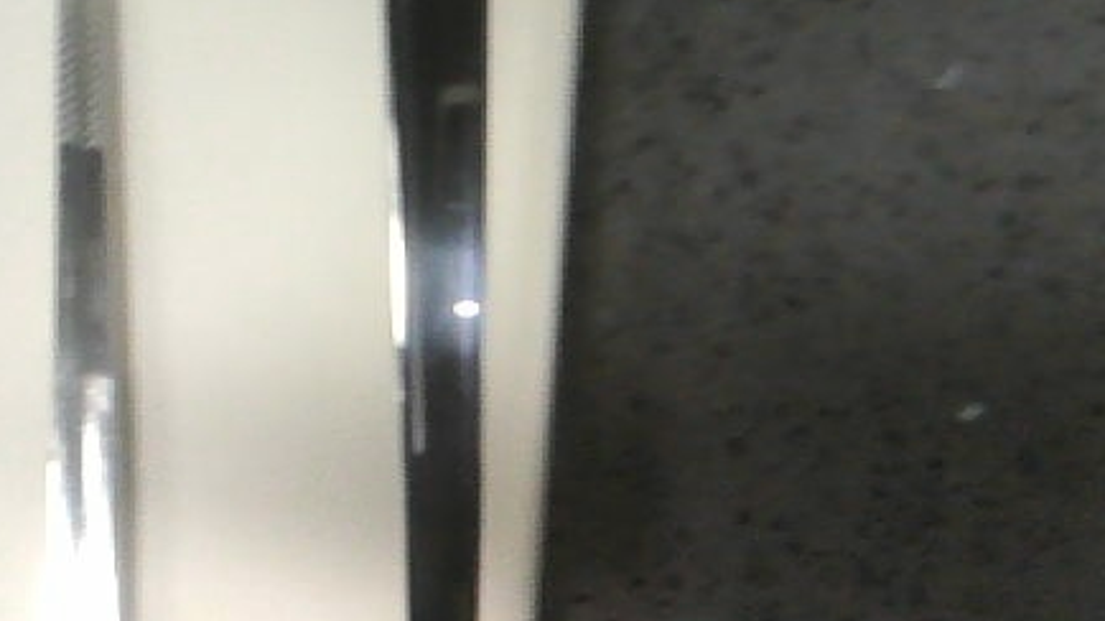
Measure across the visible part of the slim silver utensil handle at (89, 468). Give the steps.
True size ≈ 1.2 cm
Edge pixels: (49, 468), (126, 468)
Apparent size = 126 − 49 = 77 px
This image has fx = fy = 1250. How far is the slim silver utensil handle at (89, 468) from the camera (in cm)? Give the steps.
Depth = focal length × true size ÷ apparent size = 1250 × 1.2 ÷ 77 = 19.5 cm
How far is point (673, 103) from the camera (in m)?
0.20
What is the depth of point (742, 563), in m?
0.20
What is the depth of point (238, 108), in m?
0.20
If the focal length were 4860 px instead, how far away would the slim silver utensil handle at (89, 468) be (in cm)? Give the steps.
Depth = focal length × true size ÷ apparent size = 4860 × 1.2 ÷ 77 = 75.7 cm
